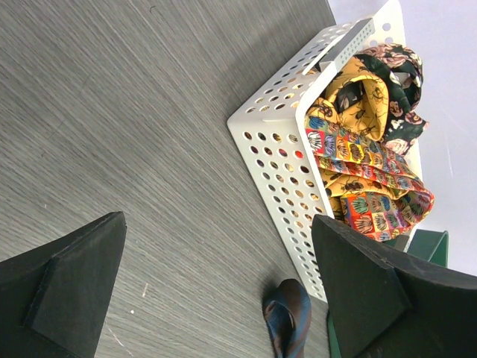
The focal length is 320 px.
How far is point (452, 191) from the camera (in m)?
0.57
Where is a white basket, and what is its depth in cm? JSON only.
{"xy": [265, 124], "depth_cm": 24.9}
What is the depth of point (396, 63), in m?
0.33
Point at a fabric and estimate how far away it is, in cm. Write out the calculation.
Location: (287, 303)
Edge pixels: (264, 318), (311, 318)
Size in the image = 311 - 264 = 47 px
Physical size ≈ 5.0 cm
Depth = focal length × physical size / size in the image = 320 × 5.0 / 47 = 34.0 cm
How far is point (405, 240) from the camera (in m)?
0.42
